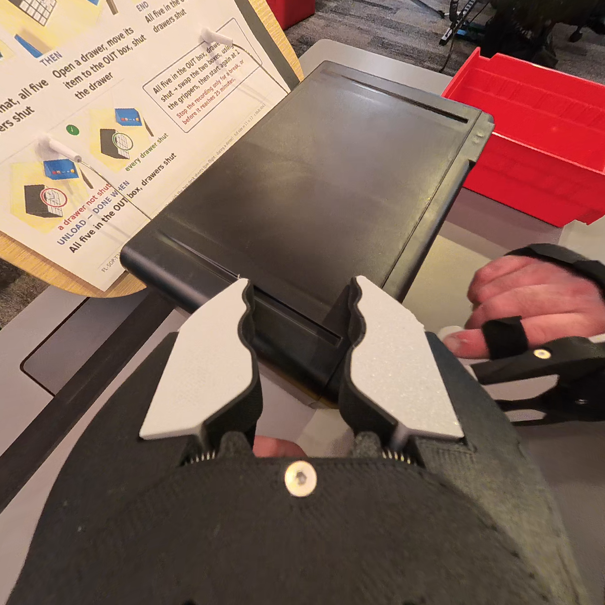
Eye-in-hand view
In three-dimensional space, how far apart are the point at (228, 41) and the point at (78, 272)?
About 236 mm.
Please estimate how far the point at (513, 402) lies from the point at (572, 276).
About 95 mm.
Depth to the point at (78, 272), please.
About 177 mm.
Quick check: how far is the point at (480, 596) from the point at (233, 123)?
About 310 mm.
depth of the point at (228, 41)
About 226 mm.
Say which is nearer to the lens: the point at (572, 276) or the point at (480, 596).
The point at (480, 596).
